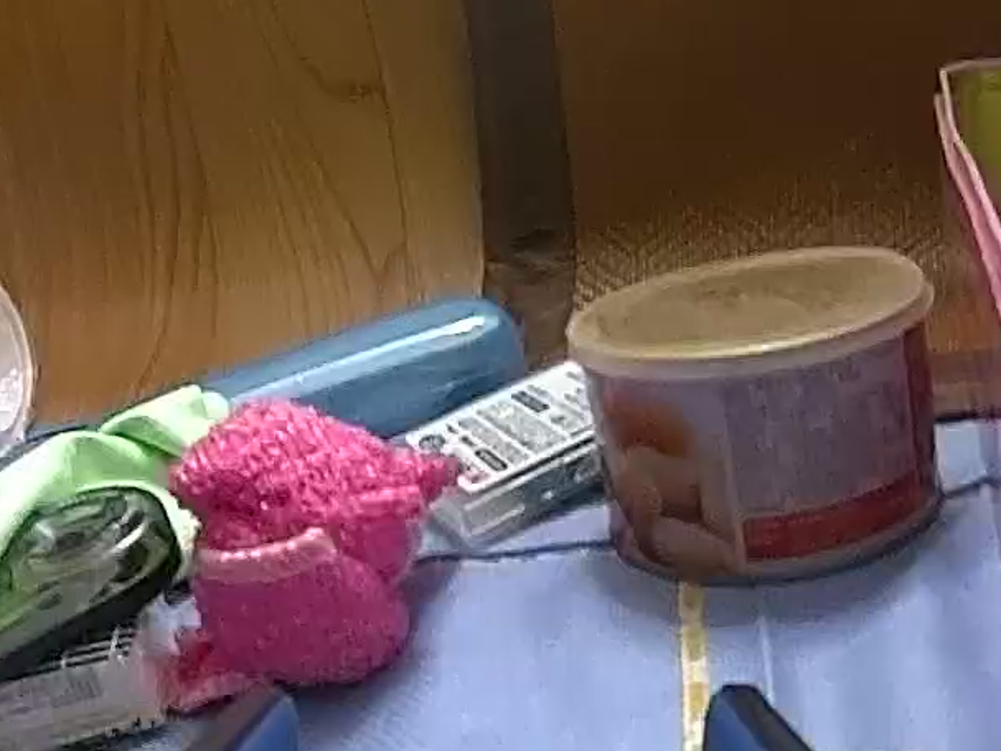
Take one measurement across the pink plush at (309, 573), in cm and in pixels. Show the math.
Real size ≈ 5.7 cm
Edge pixels: (306, 683), (315, 411)
Apparent size = √((315 − 306)² + (683 − 411)²) = 272 px
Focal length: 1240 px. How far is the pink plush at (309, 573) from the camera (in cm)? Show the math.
Distance = focal length × real size ÷ apparent size = 1240 × 5.7 ÷ 272 = 26.0 cm
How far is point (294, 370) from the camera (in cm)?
36.2
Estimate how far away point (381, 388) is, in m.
0.360
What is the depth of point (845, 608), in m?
0.241
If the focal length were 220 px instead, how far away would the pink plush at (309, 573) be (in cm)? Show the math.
Distance = focal length × real size ÷ apparent size = 220 × 5.7 ÷ 272 = 4.6 cm
